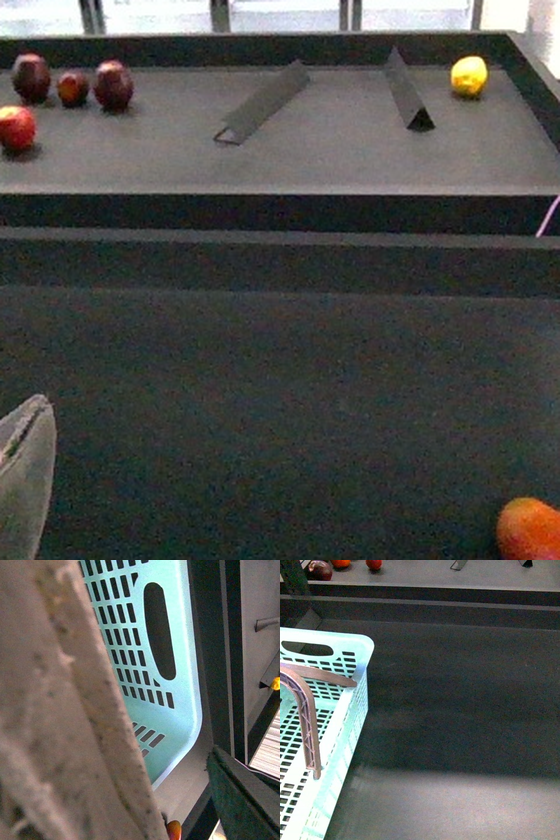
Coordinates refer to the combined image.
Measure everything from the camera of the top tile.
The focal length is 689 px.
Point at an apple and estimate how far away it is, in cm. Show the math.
Position in the image: (14, 129)
Edges: (12, 106), (12, 150)
Span in pixels = 150 - 106 = 44 px
Actual span ≈ 7.7 cm
Distance from the camera = focal length * actual span / span in pixels = 689 * 7.7 / 44 = 120.6 cm
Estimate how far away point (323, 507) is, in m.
0.568
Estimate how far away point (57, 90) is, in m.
1.321
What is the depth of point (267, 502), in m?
0.573
